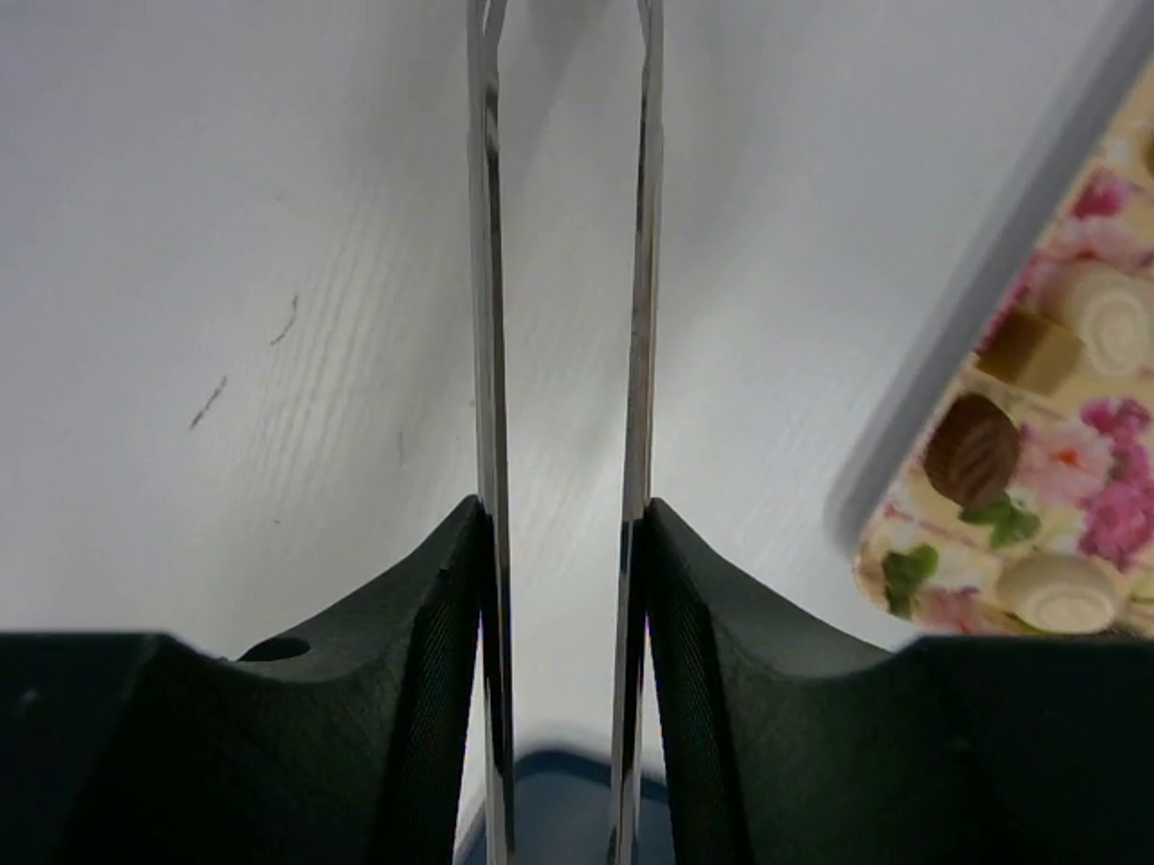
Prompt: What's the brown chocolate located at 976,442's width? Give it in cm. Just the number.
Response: 2.6

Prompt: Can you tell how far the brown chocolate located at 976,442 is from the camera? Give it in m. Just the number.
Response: 0.218

